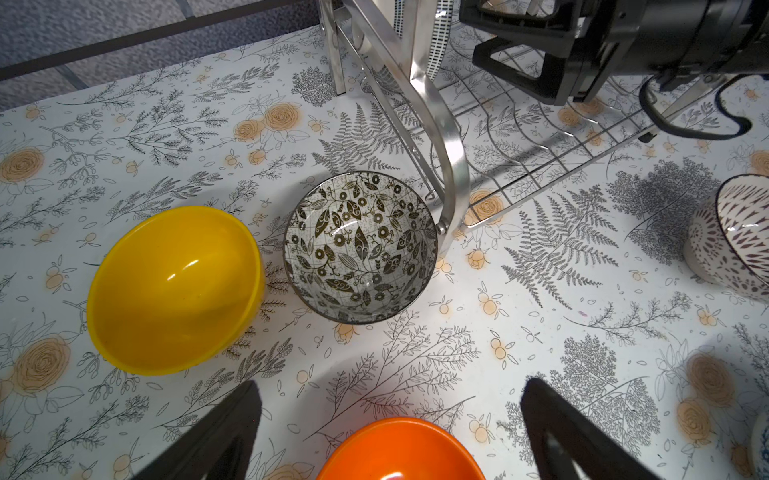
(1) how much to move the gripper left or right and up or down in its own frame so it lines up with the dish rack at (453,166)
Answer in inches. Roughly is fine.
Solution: 1 inch right; 2 inches up
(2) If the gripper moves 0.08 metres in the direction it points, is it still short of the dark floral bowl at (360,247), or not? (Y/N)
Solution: Y
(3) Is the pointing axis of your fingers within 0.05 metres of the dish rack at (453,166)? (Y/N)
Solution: N
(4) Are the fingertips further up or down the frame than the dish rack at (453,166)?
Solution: down
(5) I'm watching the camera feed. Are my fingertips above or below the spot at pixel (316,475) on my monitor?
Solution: above
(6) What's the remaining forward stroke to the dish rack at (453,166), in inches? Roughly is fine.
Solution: 4 inches
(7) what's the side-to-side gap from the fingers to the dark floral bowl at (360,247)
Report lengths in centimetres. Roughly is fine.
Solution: 3 centimetres left
